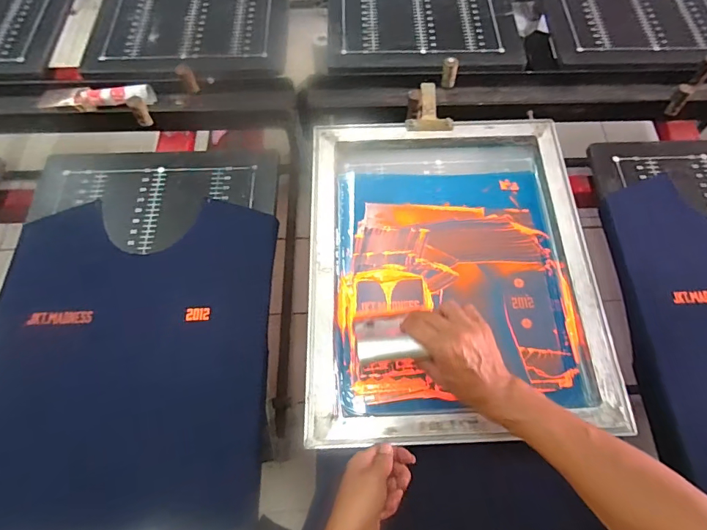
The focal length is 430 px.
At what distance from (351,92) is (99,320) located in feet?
1.829

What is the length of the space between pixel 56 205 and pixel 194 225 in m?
0.230

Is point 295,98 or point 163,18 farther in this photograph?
point 163,18

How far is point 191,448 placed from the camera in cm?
59.0

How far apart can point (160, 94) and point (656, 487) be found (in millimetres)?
935

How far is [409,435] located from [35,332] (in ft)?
1.755

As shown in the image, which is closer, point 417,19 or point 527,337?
point 527,337

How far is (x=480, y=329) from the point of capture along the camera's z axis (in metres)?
0.475

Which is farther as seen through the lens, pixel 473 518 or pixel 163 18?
pixel 163 18

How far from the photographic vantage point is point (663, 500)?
35.4cm

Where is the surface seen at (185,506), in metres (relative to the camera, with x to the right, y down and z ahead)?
(-0.216, 0.314, 0.568)

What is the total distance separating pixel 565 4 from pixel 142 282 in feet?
3.206

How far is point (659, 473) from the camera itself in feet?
1.202

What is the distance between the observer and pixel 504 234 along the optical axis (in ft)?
2.195

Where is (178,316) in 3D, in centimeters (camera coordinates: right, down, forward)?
(-25.2, 7.4, 63.5)

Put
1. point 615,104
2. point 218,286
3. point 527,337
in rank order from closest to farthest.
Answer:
point 527,337
point 218,286
point 615,104

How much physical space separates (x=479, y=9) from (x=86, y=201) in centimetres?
83.6

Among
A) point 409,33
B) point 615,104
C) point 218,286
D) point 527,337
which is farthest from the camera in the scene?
point 409,33

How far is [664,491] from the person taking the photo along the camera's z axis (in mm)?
356

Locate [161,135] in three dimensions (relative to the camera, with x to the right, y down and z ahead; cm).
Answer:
(-34.7, -23.6, 80.1)

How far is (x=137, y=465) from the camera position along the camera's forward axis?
0.571 meters

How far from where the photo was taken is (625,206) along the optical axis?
67.7 cm

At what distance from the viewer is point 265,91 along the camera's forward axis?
812mm
